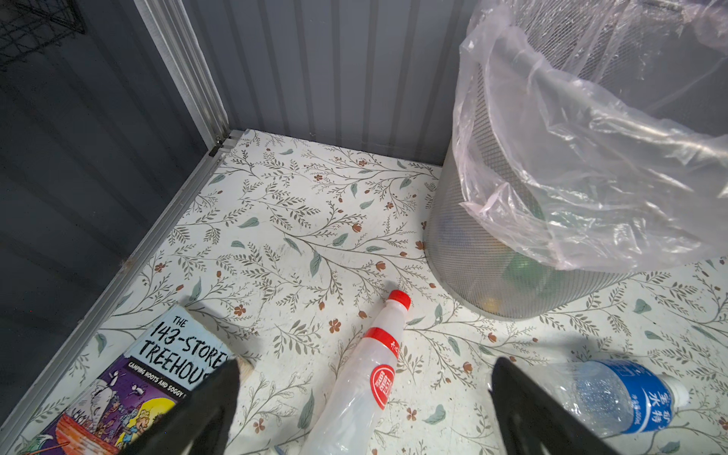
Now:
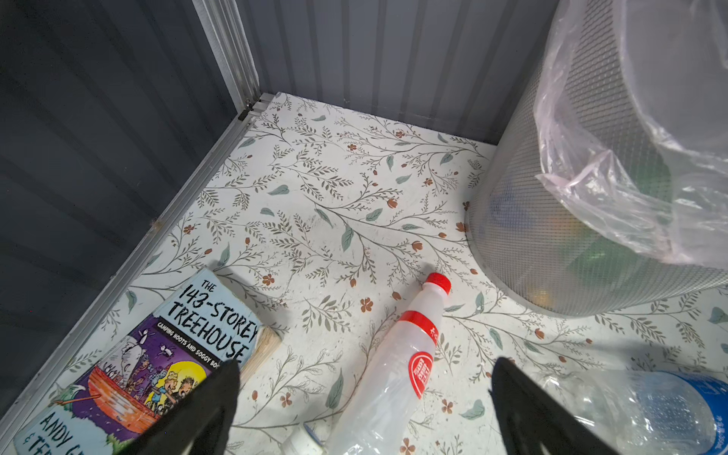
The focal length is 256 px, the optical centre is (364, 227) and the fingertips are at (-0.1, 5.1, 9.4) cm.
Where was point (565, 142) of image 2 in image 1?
[477, 176]
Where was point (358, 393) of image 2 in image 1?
[326, 410]
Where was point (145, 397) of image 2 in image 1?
[116, 438]
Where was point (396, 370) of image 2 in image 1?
[359, 384]
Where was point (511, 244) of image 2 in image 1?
[458, 259]
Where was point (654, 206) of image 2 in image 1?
[542, 225]
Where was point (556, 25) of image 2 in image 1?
[458, 87]
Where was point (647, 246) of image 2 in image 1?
[545, 257]
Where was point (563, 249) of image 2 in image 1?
[497, 261]
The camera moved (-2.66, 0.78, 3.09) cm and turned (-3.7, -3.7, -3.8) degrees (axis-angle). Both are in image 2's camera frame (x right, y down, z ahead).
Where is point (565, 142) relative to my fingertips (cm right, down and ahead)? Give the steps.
Match in image 1: (477, 176)
Lens distortion: small
With the camera's turn undone = (477, 176) rotated by (3.7, 3.7, 3.8) degrees = (503, 165)
Disparity in x = 503 - 565 = -62 px
Pixels from centre = 503 - 364 = 139 px
Depth = (focal length * move right - pixels from centre * move ahead) / disparity = (256 * (-2.66) - 139 * 3.09) / (-62) = (-680.96 - 429.51) / (-62) = -1110.47 / (-62) = 17.9 cm
Right of the camera: about 14.1 cm
Down from the camera: about -5.6 cm
Offset = (right, down, depth) - fingertips = (14.1, -5.6, 17.9) - (-0.1, 5.1, 9.4) = (14.2, -10.7, 8.5) cm
Would closing now pinch that exact spot? no
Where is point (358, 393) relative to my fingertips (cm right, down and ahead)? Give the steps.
Match in image 1: (326, 410)
Lens distortion: small
With the camera's turn undone = (326, 410) rotated by (3.7, 3.7, 3.8) degrees = (333, 382)
Disparity in x = 333 - 358 = -25 px
Pixels from centre = 333 - 364 = -31 px
Depth = (focal length * move right - pixels from centre * move ahead) / disparity = (256 * (-2.66) - (-31) * 3.09) / (-25) = (-680.96 - (-95.79)) / (-25) = -585.17 / (-25) = 23.4 cm
Right of the camera: about -0.5 cm
Down from the camera: about 14.2 cm
Offset = (right, down, depth) - fingertips = (-0.5, 14.2, 23.4) - (-0.1, 5.1, 9.4) = (-0.4, 9.1, 14.0) cm
Would closing now pinch that exact spot? no
